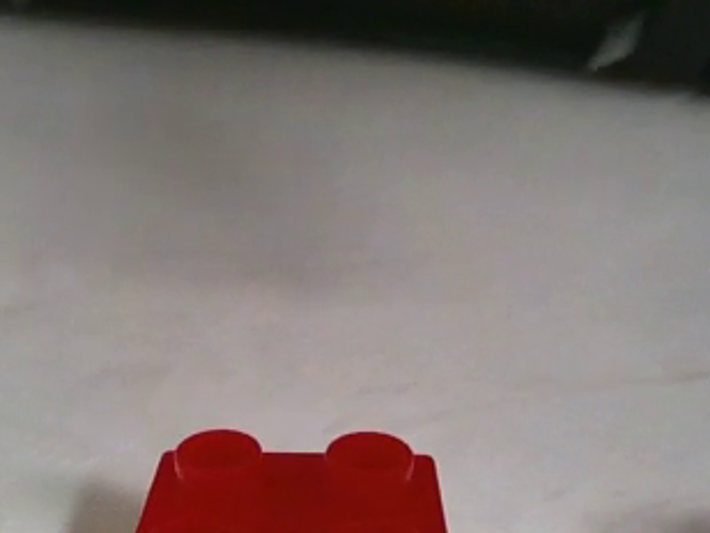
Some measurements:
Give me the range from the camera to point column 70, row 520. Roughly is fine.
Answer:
The distance between the lens and point column 70, row 520 is 0.18 meters.
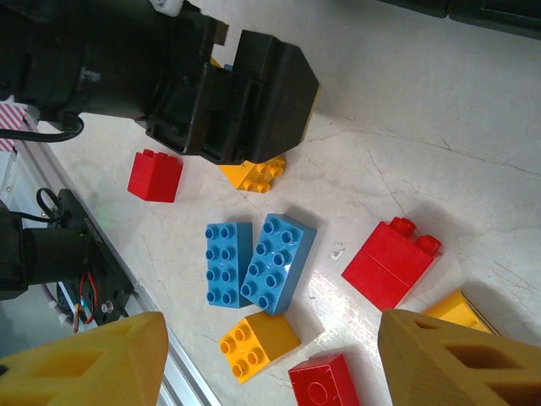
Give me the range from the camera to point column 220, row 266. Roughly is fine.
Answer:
The distance between the lens and point column 220, row 266 is 0.25 meters.
